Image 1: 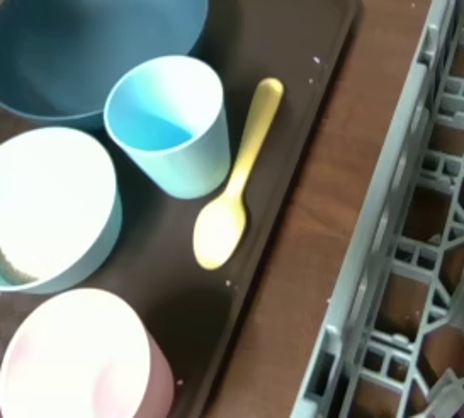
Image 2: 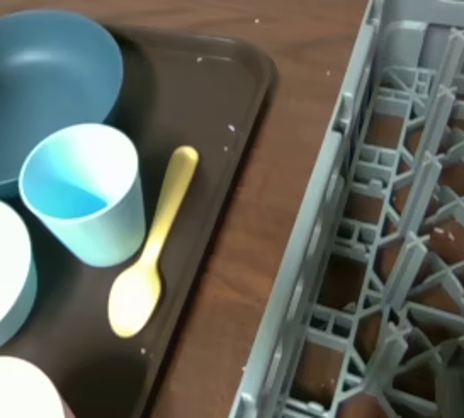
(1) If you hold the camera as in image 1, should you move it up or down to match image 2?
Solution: Up
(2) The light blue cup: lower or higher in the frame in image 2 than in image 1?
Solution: Lower
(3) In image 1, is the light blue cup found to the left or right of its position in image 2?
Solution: Right
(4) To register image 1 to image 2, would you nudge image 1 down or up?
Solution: Down
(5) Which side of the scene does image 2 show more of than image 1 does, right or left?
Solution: Right
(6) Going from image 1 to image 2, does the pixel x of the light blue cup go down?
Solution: Yes
